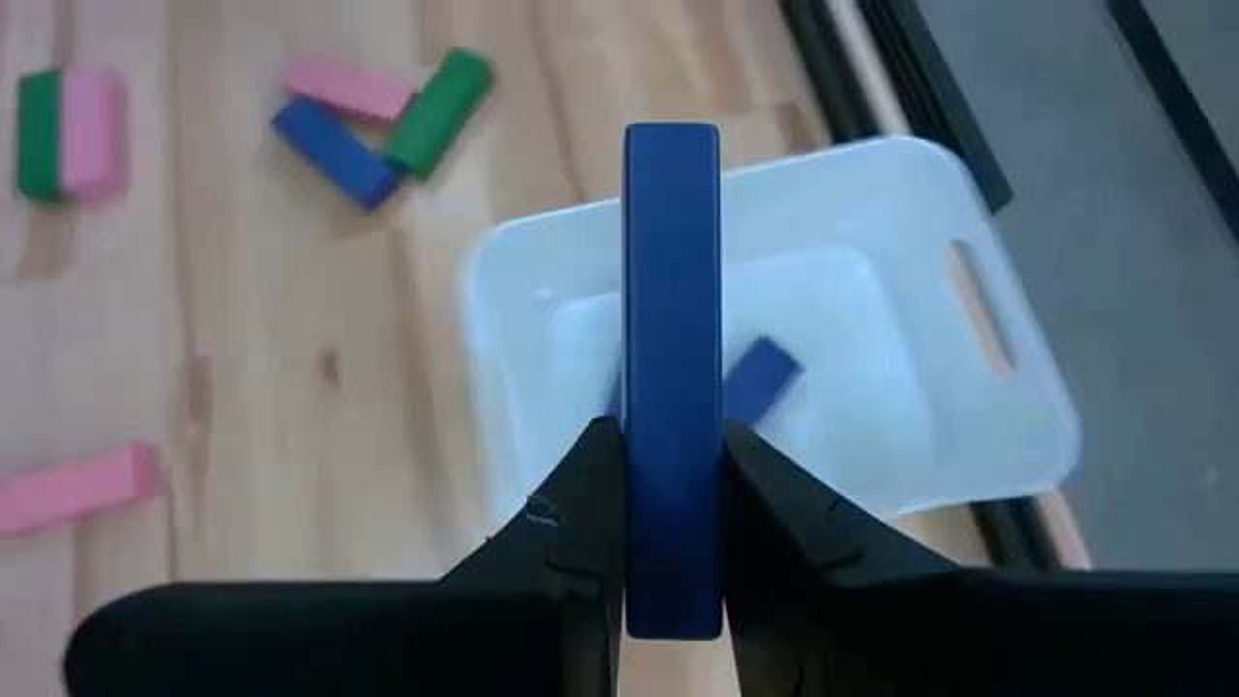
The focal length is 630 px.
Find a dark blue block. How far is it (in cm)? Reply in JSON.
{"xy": [672, 368], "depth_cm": 9.1}
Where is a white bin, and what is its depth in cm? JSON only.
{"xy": [852, 213], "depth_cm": 28.0}
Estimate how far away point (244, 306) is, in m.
0.319
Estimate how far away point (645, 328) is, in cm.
9.2
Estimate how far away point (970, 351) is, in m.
0.250
